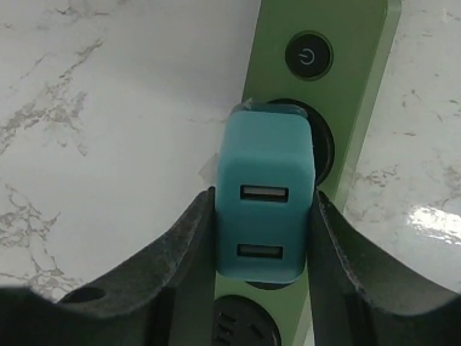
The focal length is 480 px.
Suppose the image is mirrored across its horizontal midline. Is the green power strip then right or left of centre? right
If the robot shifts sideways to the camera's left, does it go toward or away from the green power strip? away from
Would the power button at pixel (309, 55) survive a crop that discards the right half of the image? no
